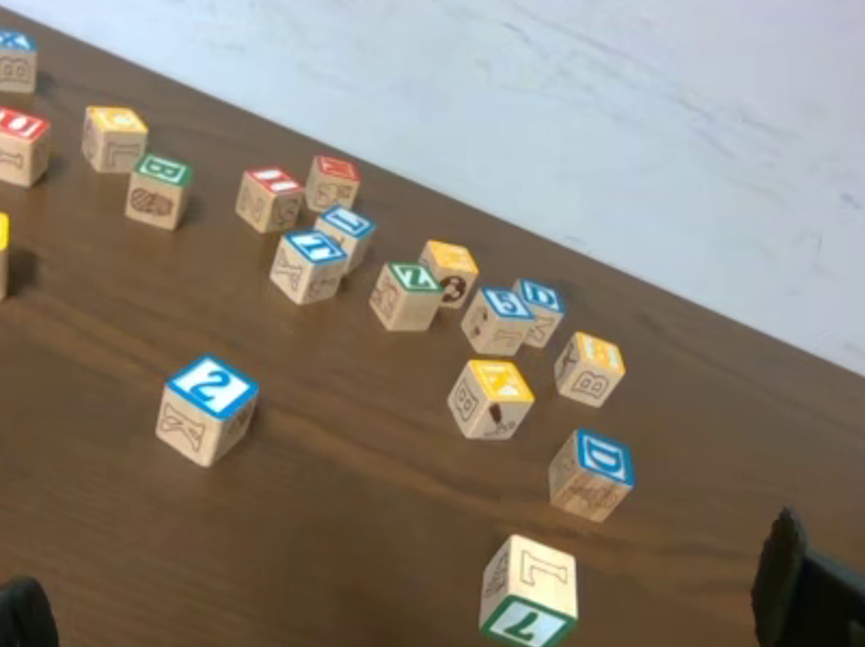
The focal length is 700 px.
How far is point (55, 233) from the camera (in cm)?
38.1
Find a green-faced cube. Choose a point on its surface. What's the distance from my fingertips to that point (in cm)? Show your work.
Where the fingertips would meet: pixel (388, 626), depth ≈ 9.5 cm
Green-faced cube: pixel (529, 609), depth ≈ 27.1 cm
Ahead = object depth − fingertip depth = 27.1 − 9.5 = 17.6 cm
Right of the fingertips ≈ 5.4 cm
Down from the fingertips ≈ 5.8 cm
Total distance = √(ahead² + right² + down²) = √(17.6² + 5.4² + 5.8²) = 19.3 cm
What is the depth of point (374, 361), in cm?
39.6
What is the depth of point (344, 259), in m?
0.409
